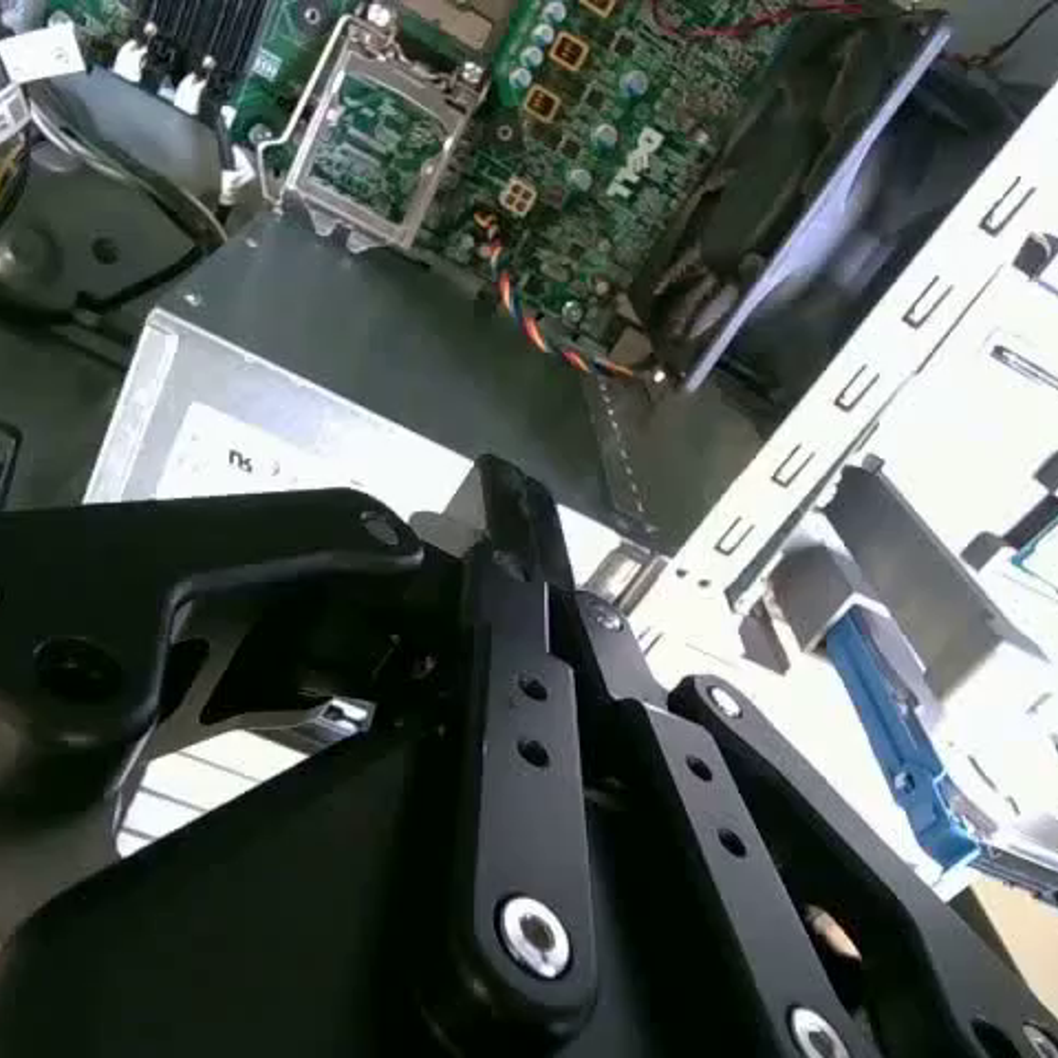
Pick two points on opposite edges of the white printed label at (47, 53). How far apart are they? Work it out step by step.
True span ≈ 2.4 cm
Opposite edges: (3, 65), (77, 46)
Span in pixels = √((77 − 3)² + (65 − 46)²) = 76 px
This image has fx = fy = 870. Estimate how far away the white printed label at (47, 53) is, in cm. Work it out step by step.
Distance = focal length × true span / span in pixels = 870 × 2.4 / 76 = 27.5 cm
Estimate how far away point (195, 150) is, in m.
0.321
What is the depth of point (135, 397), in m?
0.212
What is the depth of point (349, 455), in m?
0.220
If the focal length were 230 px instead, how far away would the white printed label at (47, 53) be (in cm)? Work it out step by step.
Distance = focal length × true span / span in pixels = 230 × 2.4 / 76 = 7.3 cm
